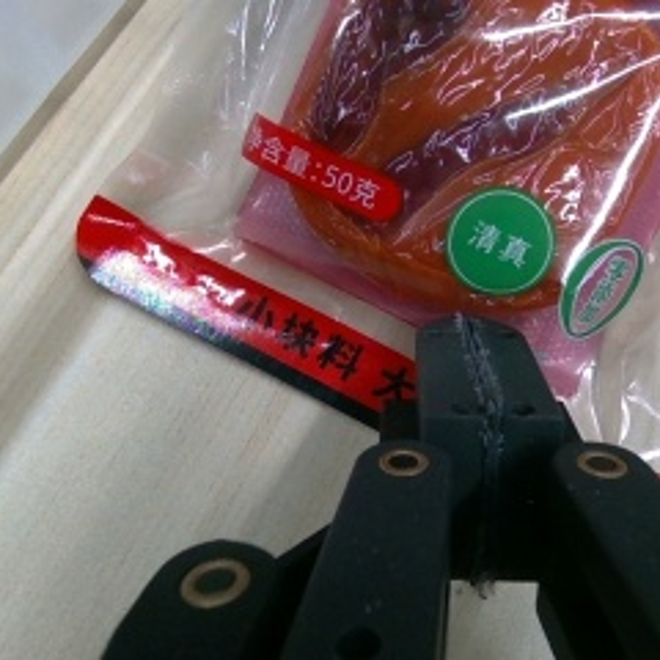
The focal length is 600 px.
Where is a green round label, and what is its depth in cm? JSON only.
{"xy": [499, 240], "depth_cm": 8.7}
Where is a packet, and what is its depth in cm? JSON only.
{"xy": [515, 163], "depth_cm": 8.8}
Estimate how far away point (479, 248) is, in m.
0.088
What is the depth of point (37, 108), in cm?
11.5
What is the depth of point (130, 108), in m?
0.125
